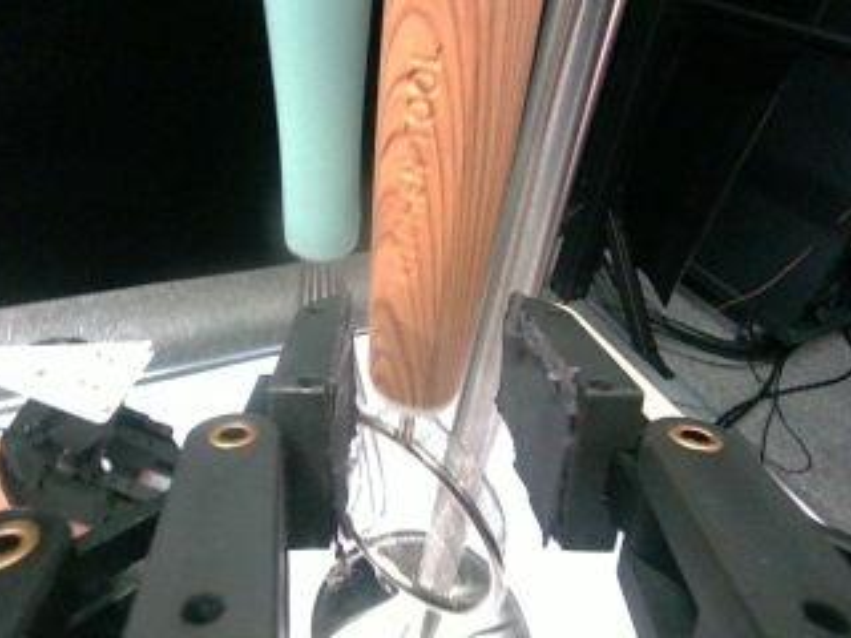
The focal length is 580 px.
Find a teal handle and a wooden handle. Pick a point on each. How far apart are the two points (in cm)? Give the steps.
Teal handle: pixel (315, 27), depth ≈ 12.5 cm
Wooden handle: pixel (461, 43), depth ≈ 10.9 cm
Offset across the image ≈ 3.1 cm
Depth offset = 12.5 − 10.9 = 1.6 cm
Distance = √(offset across the image² + depth offset²) = √(3.1² + 1.6²) = 3.5 cm
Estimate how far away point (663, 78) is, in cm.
122.2
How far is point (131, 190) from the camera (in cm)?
113.0
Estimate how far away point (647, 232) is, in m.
1.424
